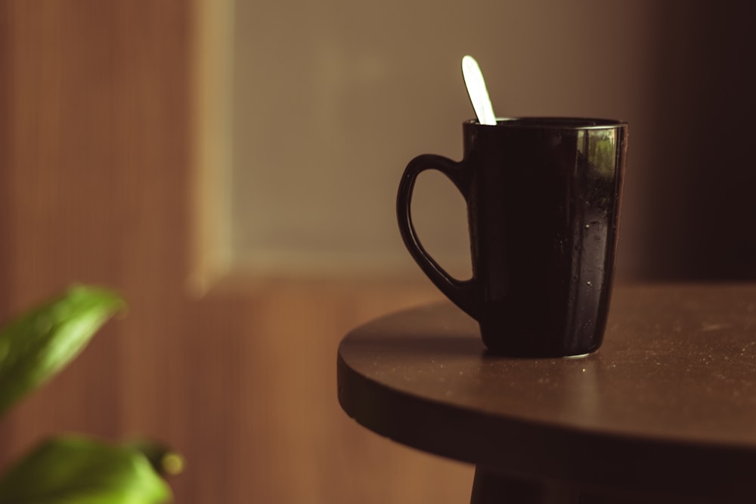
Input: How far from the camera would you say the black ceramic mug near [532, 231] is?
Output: about 75.3cm
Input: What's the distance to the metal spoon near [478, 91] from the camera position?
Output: about 79.3cm
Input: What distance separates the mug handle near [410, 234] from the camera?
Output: about 79.3cm
